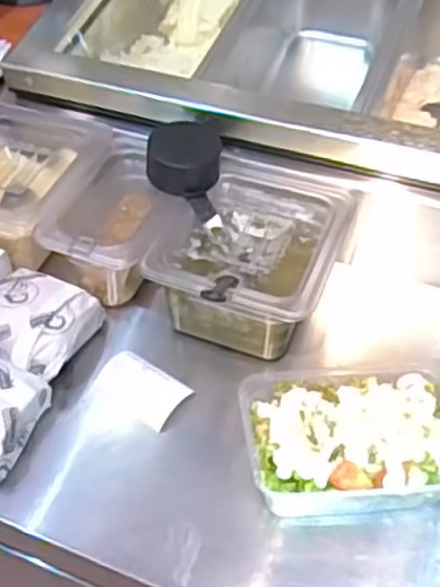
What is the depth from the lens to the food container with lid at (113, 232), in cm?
74.5
